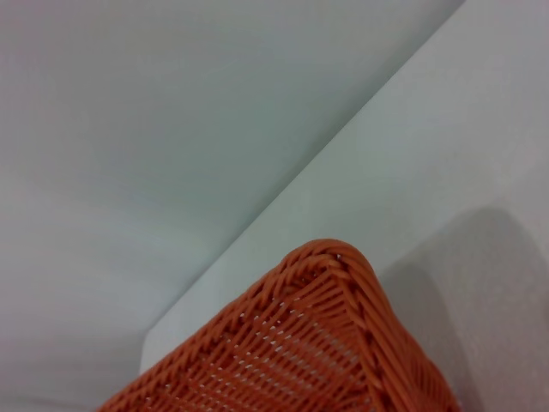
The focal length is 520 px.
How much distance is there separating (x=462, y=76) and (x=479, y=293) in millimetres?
137

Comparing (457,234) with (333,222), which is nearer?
(457,234)

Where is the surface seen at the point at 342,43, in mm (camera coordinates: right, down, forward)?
(44, -116, 370)

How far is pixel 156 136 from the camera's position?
0.449 metres

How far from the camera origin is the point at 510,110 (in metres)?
0.283

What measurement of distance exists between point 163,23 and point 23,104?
5.69 inches

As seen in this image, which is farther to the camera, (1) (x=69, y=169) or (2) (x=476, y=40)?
(1) (x=69, y=169)

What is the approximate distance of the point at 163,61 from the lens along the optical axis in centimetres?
38.0

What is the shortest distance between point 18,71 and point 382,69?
27.0cm

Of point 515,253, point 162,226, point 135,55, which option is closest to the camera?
point 515,253

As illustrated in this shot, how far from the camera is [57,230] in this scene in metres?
0.577

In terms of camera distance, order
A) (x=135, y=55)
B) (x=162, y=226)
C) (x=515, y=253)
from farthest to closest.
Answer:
1. (x=162, y=226)
2. (x=135, y=55)
3. (x=515, y=253)

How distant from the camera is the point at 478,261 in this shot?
0.274m

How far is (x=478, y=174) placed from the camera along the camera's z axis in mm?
290

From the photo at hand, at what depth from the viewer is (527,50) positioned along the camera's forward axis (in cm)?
28.5

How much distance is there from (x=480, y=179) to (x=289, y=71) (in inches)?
6.70

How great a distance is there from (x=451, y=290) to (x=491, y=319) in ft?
0.101

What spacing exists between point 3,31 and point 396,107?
0.277 meters

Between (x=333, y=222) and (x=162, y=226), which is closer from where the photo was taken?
(x=333, y=222)

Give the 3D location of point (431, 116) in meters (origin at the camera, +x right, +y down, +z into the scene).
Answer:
(0.098, -0.059, 0.339)

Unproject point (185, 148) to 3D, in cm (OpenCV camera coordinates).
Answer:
(-8.5, -5.2, 46.5)

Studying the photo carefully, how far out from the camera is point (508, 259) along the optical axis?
0.258 metres

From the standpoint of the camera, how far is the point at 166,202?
53.5cm
